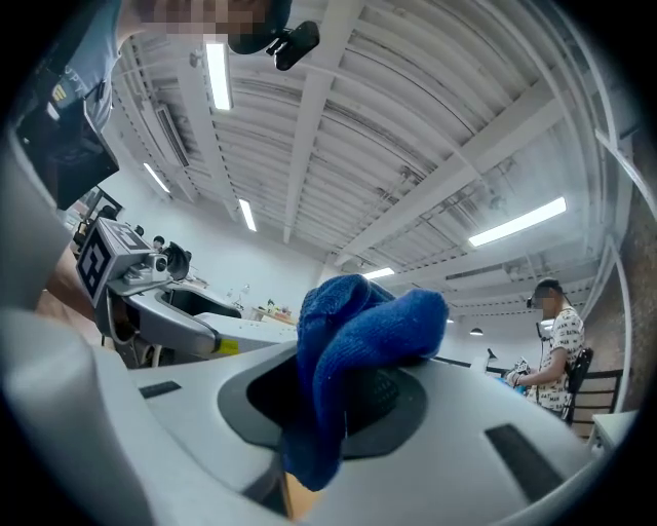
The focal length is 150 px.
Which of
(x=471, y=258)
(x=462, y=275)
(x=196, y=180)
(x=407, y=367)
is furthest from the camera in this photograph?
(x=196, y=180)

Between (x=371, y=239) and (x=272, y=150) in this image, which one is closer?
(x=272, y=150)

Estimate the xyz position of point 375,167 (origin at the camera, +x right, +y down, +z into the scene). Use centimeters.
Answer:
(59.6, -117.6, 172.8)

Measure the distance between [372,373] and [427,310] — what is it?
4.4cm

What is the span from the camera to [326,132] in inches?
57.82

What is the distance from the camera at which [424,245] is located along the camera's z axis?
270.1cm

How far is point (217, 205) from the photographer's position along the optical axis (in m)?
3.652

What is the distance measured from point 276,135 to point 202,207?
3373 mm

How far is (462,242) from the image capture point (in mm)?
2206

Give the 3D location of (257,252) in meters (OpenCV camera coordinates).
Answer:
(-1.818, -0.247, 3.799)

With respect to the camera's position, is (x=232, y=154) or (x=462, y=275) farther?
(x=462, y=275)

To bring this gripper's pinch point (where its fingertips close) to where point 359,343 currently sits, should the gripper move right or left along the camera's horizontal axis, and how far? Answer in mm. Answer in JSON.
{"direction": "right", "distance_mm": 22}

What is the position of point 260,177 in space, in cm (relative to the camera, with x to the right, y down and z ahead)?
(-123.4, -155.1, 251.0)

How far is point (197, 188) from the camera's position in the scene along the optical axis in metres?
3.379

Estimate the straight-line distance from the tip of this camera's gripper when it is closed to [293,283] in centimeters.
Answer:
394.4

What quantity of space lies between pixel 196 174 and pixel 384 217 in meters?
4.313

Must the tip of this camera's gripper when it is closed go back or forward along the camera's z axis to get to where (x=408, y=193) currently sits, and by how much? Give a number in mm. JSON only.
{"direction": "forward", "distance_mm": 1733}

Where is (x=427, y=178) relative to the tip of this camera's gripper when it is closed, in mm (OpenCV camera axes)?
(1186, -1040, 1410)

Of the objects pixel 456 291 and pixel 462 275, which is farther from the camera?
pixel 456 291

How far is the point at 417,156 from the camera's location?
4.566 feet

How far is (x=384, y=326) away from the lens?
7.0 cm

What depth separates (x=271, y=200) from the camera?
3.095 m

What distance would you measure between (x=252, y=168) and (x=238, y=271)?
243.4 cm

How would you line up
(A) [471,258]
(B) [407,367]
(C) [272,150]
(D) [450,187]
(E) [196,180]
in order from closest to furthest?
(B) [407,367]
(D) [450,187]
(C) [272,150]
(A) [471,258]
(E) [196,180]

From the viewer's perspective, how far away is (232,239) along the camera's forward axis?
3.662 meters

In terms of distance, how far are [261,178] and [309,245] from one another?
6.943ft

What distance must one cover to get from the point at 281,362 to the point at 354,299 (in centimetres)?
5.3
